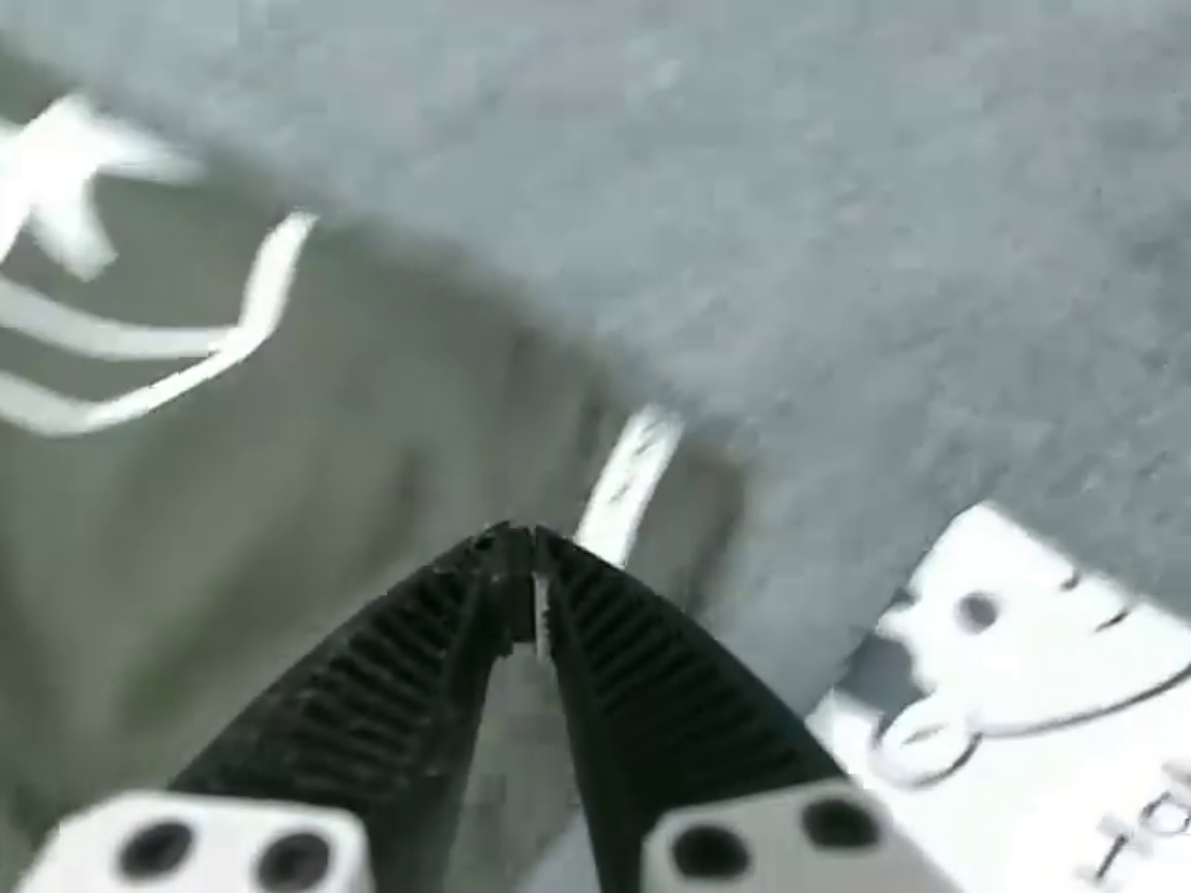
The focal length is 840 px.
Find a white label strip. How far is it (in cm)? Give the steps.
Location: (624, 488)
Endpoints: (602, 471), (653, 493)
Apparent size = sqrt((653 - 602)**2 + (493 - 471)**2) = 56 px
Physical size ~ 1.3 cm
Depth = focal length * physical size / apparent size = 840 * 1.3 / 56 = 19.5 cm
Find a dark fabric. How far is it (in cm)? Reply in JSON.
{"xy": [281, 484], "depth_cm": 19.0}
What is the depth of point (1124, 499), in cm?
20.2
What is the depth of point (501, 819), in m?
0.211
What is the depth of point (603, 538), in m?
0.198
